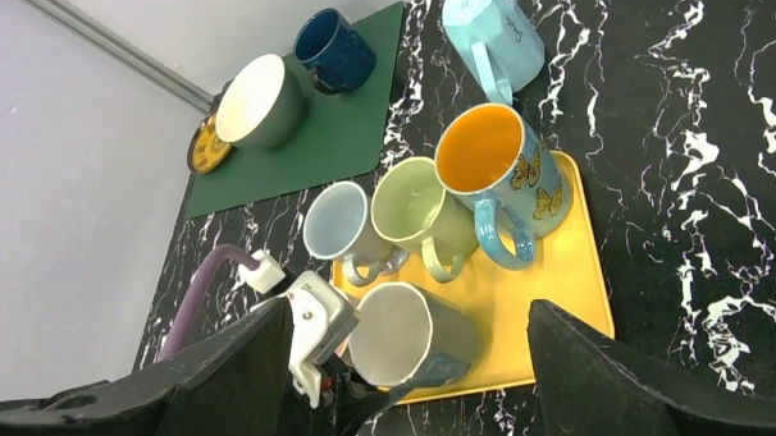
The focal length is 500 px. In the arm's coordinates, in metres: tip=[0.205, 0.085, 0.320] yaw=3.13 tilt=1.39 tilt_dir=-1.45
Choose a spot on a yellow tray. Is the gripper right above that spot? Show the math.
Yellow tray: at (566, 269)
Where the gripper would land: (649, 424)
Error right in the image ≈ -0.042 m
Error up in the image ≈ 0.137 m
Image right, in the arm's axes = (cos(yaw), sin(yaw)) = (cos(3.13), sin(3.13)) = (-1.000, 0.012)
Image up, in the arm's axes = (-sin(yaw), cos(yaw)) = (-0.012, -1.000)
Move = error right · image right + error up · image up = -0.042 · (-1.000, 0.012) + 0.137 · (-0.012, -1.000) = (0.040, -0.138) m
Target = tip + move = (0.205, 0.085) + (0.040, -0.138) = (0.245, -0.053) m
Distance to move = √(0.040² + (-0.138)²) = 0.144 m
Lined up (within 0.02 m)? 0.144 ≥ 0.02, so no
